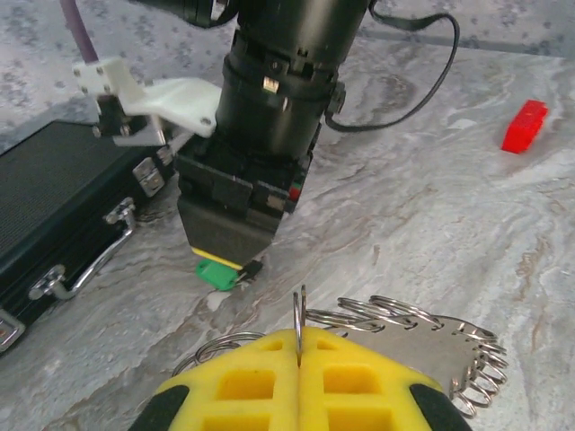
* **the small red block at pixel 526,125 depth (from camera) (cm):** 37.0
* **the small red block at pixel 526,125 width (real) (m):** 0.030
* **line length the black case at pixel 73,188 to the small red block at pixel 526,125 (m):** 0.472
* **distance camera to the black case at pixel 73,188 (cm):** 34.9
